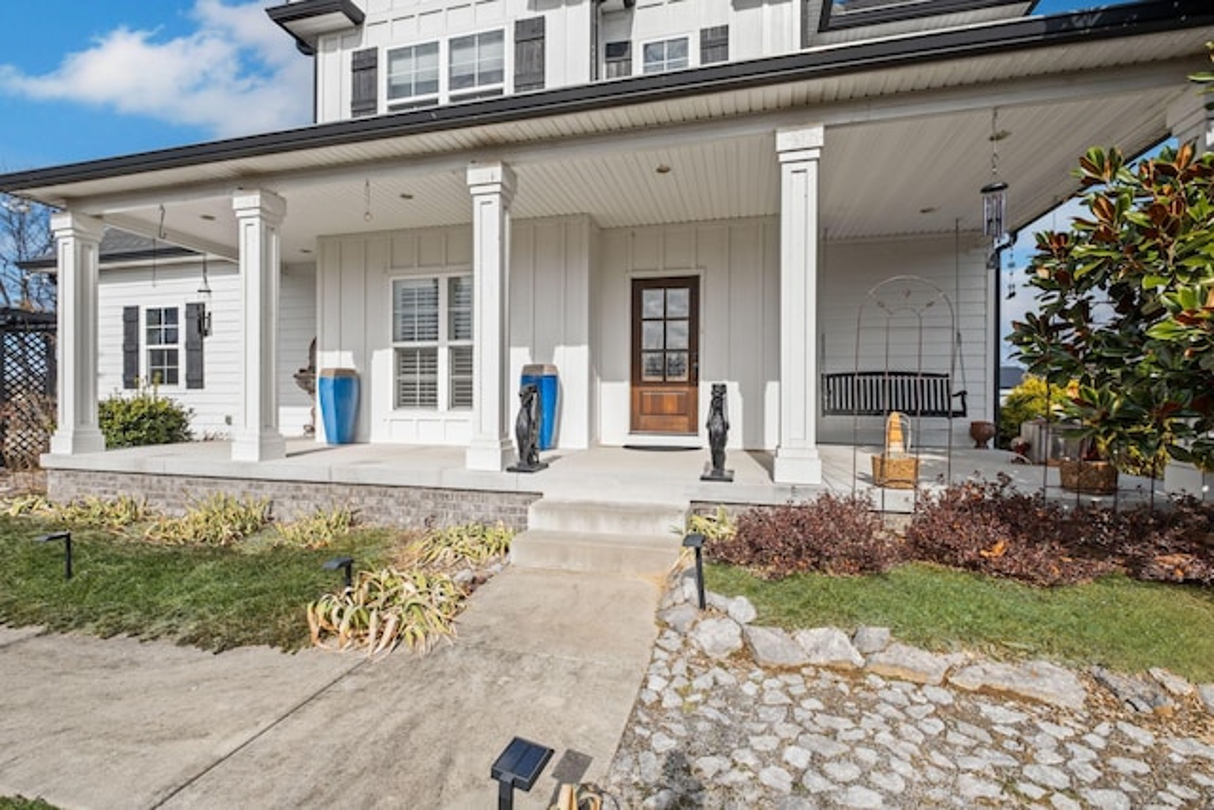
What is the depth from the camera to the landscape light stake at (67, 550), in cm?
375.2
